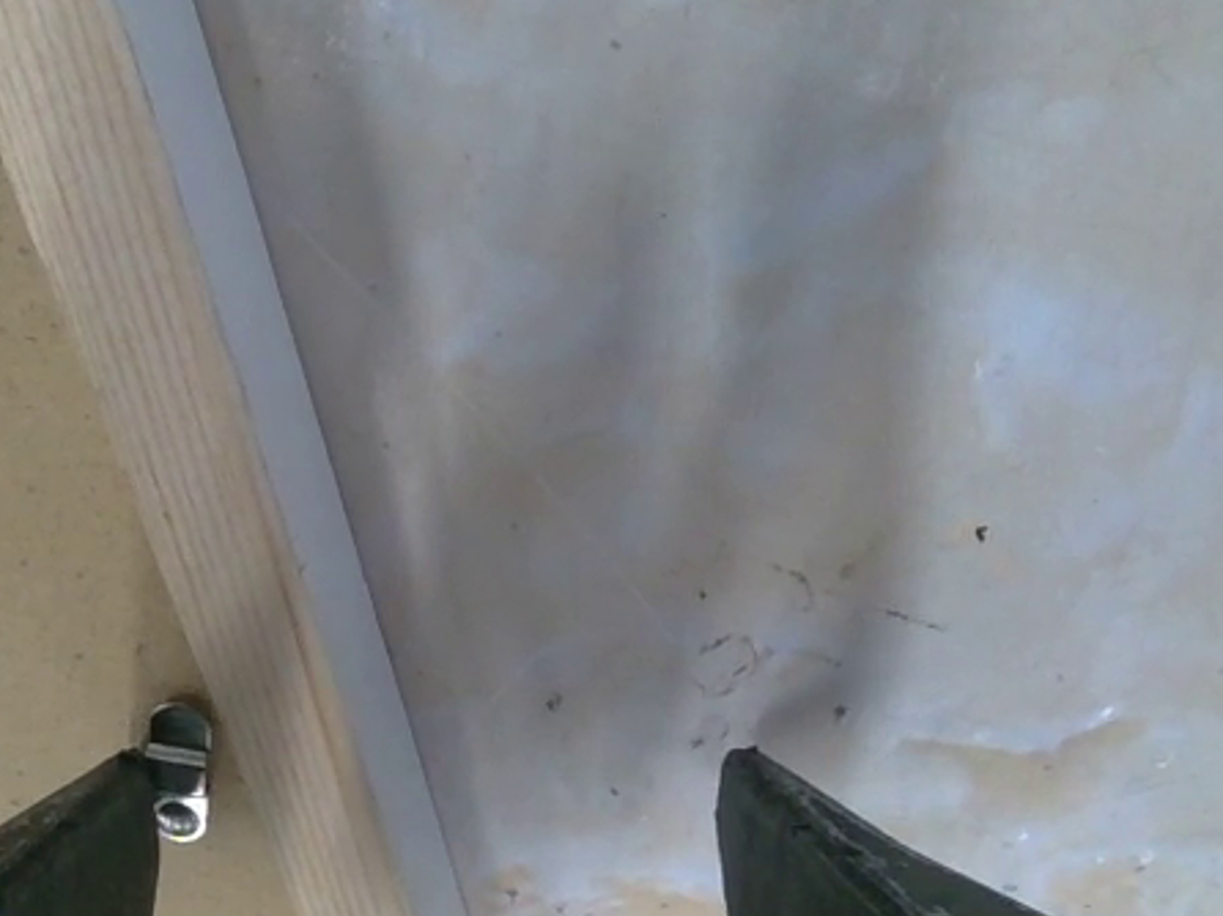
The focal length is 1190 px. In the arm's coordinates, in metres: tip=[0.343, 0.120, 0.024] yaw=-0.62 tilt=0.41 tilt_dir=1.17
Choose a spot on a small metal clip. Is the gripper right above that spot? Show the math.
Small metal clip: at (174, 750)
Where the gripper would land: (444, 738)
Gap right in the image: about -0.034 m
Gap up in the image: about 0.000 m
Image right, in the arm's axes = (cos(yaw), sin(yaw)) = (cos(-0.62), sin(-0.62)) = (0.814, -0.581)
Image up, in the arm's axes = (-sin(yaw), cos(yaw)) = (0.581, 0.814)
Move = gap right * image right + gap up * image up = -0.034 * (0.814, -0.581) + 0.000 * (0.581, 0.814) = (-0.028, 0.020) m
Goal = tip + move = (0.343, 0.120) + (-0.028, 0.020) = (0.315, 0.140) m
Distance to move = sqrt((-0.028)^2 + 0.020^2) = 0.034 m
Lined up (within 0.02 m)? 0.034 >= 0.02, so no
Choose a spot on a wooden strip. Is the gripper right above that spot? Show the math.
Wooden strip: at (198, 382)
Where the gripper would land: (444, 738)
Gap right in the image: about -0.024 m
Gap up in the image: about 0.051 m
Image right, in the arm's axes = (cos(yaw), sin(yaw)) = (cos(-0.62), sin(-0.62)) = (0.814, -0.581)
Image up, in the arm's axes = (-sin(yaw), cos(yaw)) = (0.581, 0.814)
Move = gap right * image right + gap up * image up = -0.024 * (0.814, -0.581) + 0.051 * (0.581, 0.814) = (0.010, 0.055) m
Goal = tip + move = (0.343, 0.120) + (0.010, 0.055) = (0.353, 0.175) m
Distance to move = sqrt(0.010^2 + 0.055^2) = 0.056 m
Lined up (within 0.02 m)? 0.056 >= 0.02, so no
